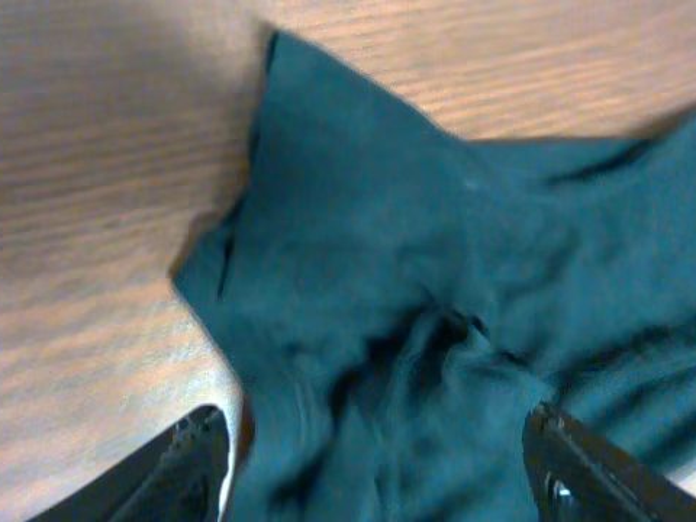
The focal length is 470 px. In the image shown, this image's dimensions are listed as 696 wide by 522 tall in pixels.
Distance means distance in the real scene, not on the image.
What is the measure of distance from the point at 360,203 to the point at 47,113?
0.128 m

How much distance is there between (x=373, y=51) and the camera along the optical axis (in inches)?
9.22

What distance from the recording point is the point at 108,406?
184 mm

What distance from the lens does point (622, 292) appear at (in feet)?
0.879

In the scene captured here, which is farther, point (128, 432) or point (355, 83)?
point (355, 83)

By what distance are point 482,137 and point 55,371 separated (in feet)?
0.729

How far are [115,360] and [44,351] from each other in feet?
0.078

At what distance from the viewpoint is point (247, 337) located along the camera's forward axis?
0.653 feet

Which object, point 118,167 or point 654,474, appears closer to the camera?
point 654,474

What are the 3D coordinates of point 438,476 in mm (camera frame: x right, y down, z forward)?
(42, 100, 215)

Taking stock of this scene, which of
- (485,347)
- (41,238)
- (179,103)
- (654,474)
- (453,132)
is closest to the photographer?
(654,474)

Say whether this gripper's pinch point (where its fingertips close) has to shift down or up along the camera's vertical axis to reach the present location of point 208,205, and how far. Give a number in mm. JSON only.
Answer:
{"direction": "up", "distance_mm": 57}

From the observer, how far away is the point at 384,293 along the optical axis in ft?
0.718

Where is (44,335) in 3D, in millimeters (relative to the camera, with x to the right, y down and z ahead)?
(-111, 28, 180)

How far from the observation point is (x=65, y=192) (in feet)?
0.610

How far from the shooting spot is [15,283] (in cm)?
17.8

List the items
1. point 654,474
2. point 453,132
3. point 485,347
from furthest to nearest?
point 453,132
point 485,347
point 654,474

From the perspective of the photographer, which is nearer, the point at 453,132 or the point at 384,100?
the point at 384,100

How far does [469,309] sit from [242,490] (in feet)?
0.421

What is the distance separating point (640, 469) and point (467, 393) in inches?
6.22

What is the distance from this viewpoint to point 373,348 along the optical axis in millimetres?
216

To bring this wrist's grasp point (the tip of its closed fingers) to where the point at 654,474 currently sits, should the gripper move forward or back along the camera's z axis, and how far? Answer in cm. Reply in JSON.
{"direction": "back", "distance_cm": 3.4}

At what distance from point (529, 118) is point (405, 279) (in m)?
0.126

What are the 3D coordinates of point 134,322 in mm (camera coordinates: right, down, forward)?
(-83, 24, 190)

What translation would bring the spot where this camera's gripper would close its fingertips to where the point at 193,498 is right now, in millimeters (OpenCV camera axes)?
(-32, 7, -12)

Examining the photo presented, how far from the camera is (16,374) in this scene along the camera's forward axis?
17.6 cm

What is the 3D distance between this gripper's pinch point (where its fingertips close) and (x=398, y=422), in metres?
0.123
